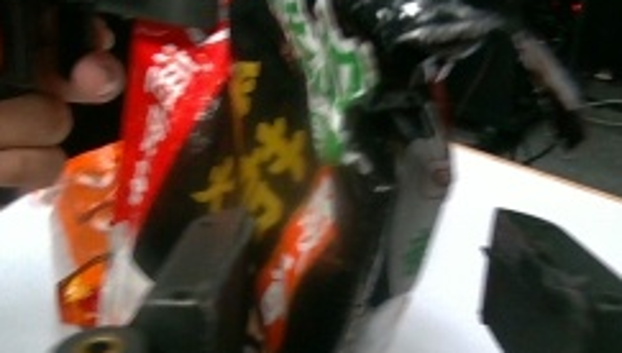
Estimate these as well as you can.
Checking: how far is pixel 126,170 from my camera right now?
16.9 centimeters

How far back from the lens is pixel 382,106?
11.6 centimeters

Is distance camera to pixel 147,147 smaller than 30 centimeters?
yes

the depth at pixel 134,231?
16.1 centimeters

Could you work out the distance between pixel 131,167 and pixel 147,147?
1.0 centimeters

